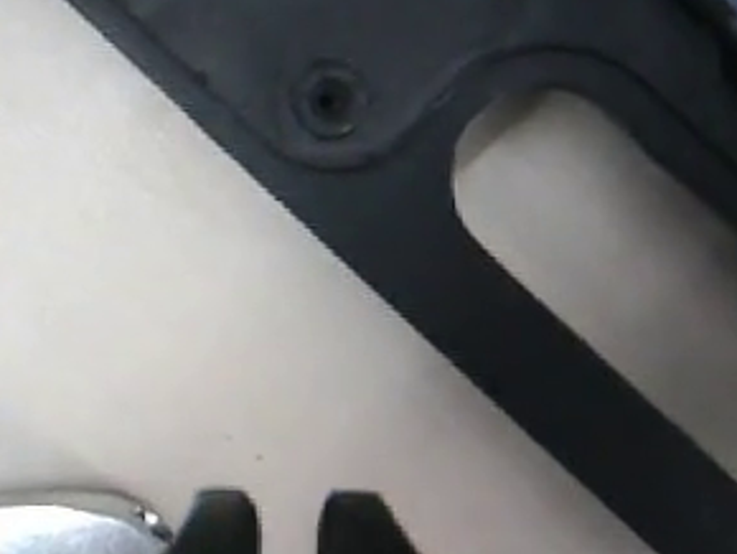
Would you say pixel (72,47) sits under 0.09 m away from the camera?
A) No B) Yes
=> A
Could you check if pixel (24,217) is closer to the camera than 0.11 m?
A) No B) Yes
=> A
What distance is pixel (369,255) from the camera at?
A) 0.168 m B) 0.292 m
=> A
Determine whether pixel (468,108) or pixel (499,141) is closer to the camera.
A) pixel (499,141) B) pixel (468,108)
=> B
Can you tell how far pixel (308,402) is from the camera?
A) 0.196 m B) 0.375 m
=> A
